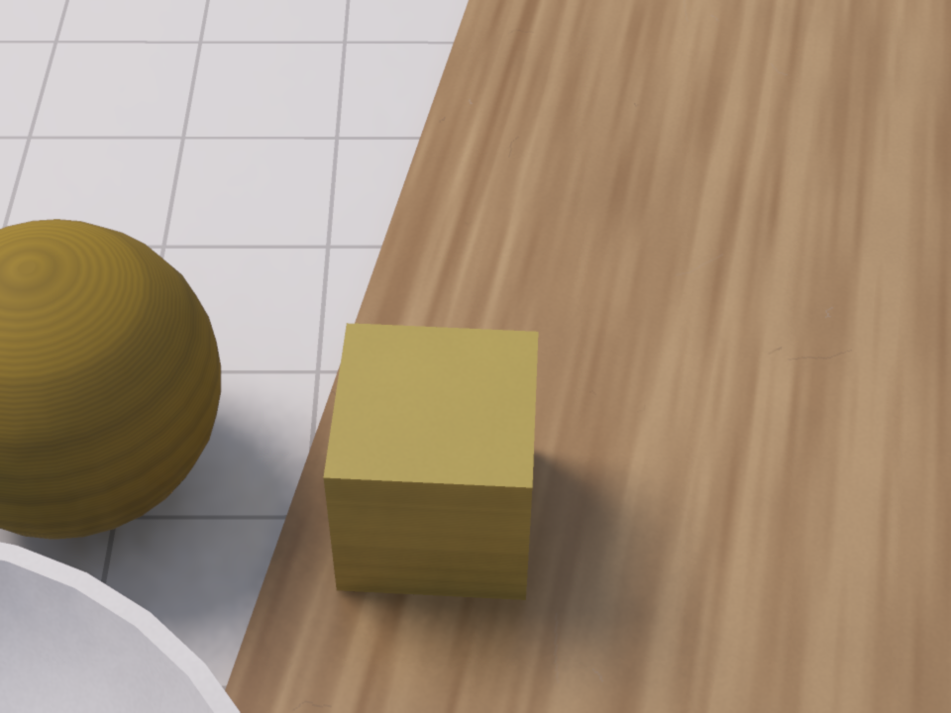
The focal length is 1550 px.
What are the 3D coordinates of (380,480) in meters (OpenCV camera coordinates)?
(-0.015, 0.020, 0.252)

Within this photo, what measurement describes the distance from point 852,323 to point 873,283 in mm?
13

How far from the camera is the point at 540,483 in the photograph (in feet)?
0.964

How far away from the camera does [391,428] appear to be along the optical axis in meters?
0.259

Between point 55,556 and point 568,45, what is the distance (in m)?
0.180

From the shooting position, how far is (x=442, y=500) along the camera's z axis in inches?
10.05

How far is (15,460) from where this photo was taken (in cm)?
25.1

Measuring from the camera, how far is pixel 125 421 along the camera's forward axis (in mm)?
254

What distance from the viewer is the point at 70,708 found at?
0.241m

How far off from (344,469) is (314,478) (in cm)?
4.2

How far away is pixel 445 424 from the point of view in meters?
0.260

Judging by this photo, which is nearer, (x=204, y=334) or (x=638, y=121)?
(x=204, y=334)

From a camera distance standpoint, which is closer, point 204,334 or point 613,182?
point 204,334

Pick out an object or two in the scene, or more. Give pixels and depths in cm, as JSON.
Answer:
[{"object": "cube", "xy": [432, 460], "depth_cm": 25.5}]

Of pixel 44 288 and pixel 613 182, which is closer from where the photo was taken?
pixel 44 288

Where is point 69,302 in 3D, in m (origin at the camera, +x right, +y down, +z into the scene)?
(-0.066, -0.009, 0.252)

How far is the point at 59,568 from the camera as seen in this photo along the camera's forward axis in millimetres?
235

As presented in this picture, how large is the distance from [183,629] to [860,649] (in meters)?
0.120
